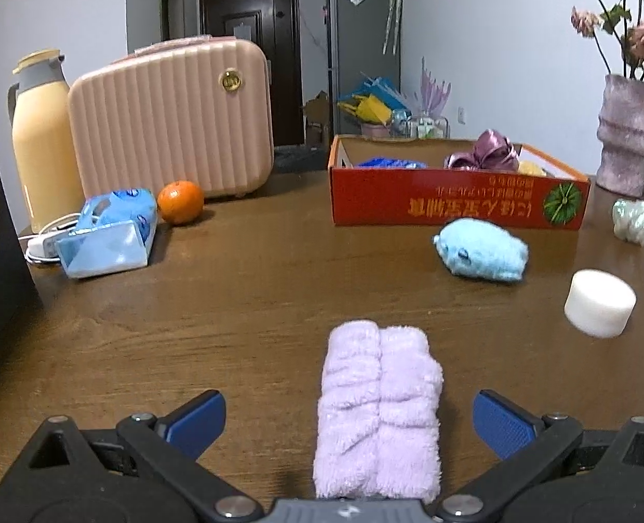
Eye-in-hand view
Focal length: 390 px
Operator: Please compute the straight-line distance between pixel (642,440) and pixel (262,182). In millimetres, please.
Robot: 543 mm
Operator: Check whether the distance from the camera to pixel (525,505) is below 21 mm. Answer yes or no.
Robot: no
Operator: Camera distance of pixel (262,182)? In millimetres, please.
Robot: 557 mm
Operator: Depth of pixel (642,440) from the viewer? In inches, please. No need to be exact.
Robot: 3 in
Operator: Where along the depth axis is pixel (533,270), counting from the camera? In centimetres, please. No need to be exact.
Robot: 34 cm
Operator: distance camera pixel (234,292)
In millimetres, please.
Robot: 335 mm
